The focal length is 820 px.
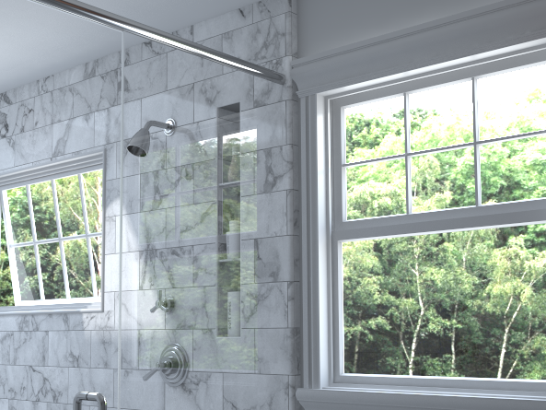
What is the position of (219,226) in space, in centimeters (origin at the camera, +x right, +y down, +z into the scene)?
(-40, 16, 613)

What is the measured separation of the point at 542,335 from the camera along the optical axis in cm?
1378

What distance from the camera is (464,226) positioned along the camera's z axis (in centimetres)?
250

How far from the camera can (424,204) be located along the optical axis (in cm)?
1539

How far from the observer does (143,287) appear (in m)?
5.69

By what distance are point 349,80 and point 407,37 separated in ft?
0.83

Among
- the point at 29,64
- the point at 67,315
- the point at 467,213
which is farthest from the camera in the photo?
the point at 29,64

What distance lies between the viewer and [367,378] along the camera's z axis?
2.67 m

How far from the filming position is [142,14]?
3215 millimetres

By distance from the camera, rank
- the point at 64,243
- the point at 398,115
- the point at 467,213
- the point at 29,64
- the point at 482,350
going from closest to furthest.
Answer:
the point at 467,213, the point at 64,243, the point at 29,64, the point at 482,350, the point at 398,115

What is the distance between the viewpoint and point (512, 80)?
15.6 m

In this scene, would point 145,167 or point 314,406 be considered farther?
point 145,167

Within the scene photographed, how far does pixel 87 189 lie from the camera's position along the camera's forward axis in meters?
6.30

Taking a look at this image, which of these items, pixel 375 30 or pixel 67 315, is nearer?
pixel 375 30

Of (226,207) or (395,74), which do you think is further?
(226,207)

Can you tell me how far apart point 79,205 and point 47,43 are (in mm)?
1346

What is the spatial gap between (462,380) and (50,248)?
4.32m

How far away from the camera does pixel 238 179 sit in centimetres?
645

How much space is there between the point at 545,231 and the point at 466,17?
12.6 metres

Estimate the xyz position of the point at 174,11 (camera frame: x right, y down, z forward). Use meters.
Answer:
(-0.38, -0.74, 3.19)

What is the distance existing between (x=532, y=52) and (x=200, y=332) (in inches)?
142

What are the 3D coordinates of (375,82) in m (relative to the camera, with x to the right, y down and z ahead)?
(0.34, -0.41, 2.74)

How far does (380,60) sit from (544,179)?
12838 mm
